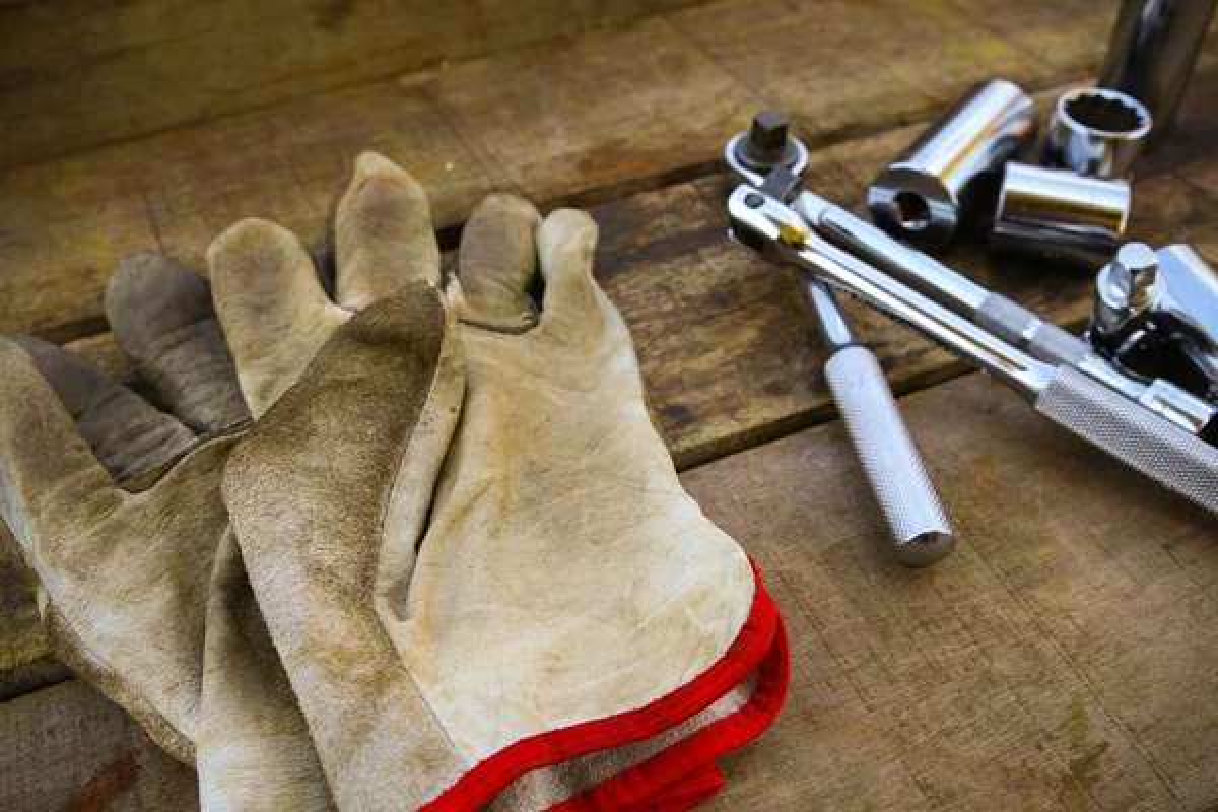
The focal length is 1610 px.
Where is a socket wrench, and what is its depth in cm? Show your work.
Pixel: (987, 352)
Edges: (727, 201), (1214, 482)
Span in the image = √((1214 - 727)² + (482 - 201)²) = 562 px
True span ≈ 19.1 cm
Depth = focal length · true span / span in the image = 1610 · 19.1 / 562 = 54.7 cm
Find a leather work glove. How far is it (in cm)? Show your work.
Pixel: (502, 549)
Edges: (271, 232), (648, 804)
Span in the image = √((648 - 271)² + (804 - 232)²) = 685 px
True span ≈ 20.3 cm
Depth = focal length · true span / span in the image = 1610 · 20.3 / 685 = 47.7 cm
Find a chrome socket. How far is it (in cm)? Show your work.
Pixel: (953, 165)
Edges: (888, 232), (1024, 92)
Span in the image = √((1024 - 888)² + (232 - 92)²) = 195 px
True span ≈ 7.7 cm
Depth = focal length · true span / span in the image = 1610 · 7.7 / 195 = 63.6 cm
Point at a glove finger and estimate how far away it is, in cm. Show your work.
Pixel: (268, 307)
Edges: (254, 220), (277, 398)
Span in the image = √((277 - 254)² + (398 - 220)²) = 179 px
True span ≈ 6.3 cm
Depth = focal length · true span / span in the image = 1610 · 6.3 / 179 = 56.7 cm
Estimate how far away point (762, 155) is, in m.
0.655
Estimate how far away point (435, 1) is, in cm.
74.9
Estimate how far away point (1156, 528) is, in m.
0.543
